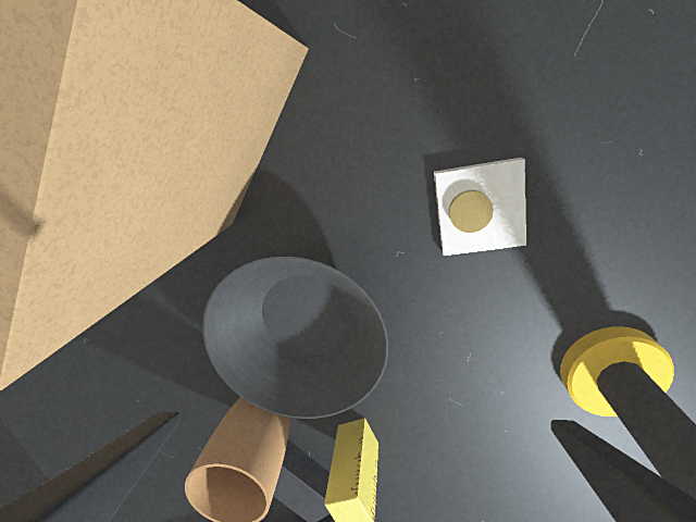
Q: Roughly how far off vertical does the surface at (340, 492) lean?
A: 0 deg
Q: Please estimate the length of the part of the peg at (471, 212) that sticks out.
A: 0.7cm
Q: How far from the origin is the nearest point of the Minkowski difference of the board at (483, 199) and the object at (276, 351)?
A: 7.7cm
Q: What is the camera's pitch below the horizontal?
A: 68 deg
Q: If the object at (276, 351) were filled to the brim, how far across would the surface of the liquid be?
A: 16.2cm
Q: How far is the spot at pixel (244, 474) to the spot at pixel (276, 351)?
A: 12.5cm
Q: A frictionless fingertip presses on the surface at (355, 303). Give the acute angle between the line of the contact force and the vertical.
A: 51 deg
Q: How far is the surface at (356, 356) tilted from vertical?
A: 38 deg
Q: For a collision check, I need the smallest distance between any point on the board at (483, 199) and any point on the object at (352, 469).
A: 21.0cm
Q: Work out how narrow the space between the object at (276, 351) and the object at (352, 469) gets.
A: 5.8cm
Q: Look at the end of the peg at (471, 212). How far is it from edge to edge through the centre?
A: 3.5cm
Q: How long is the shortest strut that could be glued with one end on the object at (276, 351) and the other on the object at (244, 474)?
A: 0.8cm
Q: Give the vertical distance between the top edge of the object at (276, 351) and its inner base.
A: 4.9cm
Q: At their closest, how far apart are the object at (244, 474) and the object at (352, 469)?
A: 4.7cm
